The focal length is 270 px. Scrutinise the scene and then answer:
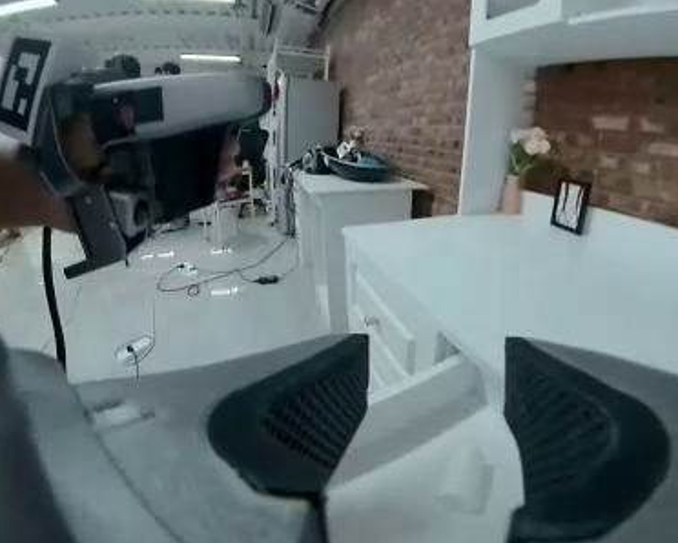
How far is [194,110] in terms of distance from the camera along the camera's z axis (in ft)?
0.43

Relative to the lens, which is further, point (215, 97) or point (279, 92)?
point (279, 92)

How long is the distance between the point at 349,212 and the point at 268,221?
80.53 inches

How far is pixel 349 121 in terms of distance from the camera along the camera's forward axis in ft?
8.15

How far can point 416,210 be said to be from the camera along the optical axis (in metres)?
1.53

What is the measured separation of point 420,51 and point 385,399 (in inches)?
67.78

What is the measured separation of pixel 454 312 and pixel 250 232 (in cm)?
273.8

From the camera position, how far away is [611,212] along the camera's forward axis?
1.573 feet

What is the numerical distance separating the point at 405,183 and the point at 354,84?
1.52m

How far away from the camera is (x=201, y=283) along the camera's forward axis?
6.381ft

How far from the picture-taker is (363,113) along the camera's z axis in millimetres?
2134

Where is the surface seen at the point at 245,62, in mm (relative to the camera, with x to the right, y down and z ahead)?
(-2142, -3862, 4606)

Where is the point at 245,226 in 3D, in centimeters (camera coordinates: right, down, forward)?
(-99.4, -43.4, 298.7)

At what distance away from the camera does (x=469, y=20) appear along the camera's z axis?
0.82 metres

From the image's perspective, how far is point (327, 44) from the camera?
2.95 meters

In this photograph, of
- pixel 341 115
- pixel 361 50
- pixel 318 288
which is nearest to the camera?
pixel 318 288

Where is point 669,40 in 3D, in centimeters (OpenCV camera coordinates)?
(63.5, -43.4, 15.1)

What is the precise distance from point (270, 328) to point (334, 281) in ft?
1.47

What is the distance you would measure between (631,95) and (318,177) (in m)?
1.48

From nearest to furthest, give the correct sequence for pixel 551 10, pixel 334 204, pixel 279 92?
1. pixel 551 10
2. pixel 334 204
3. pixel 279 92

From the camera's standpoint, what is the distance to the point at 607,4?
256mm

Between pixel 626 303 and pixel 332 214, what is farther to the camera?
pixel 332 214

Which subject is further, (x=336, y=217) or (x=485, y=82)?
(x=336, y=217)
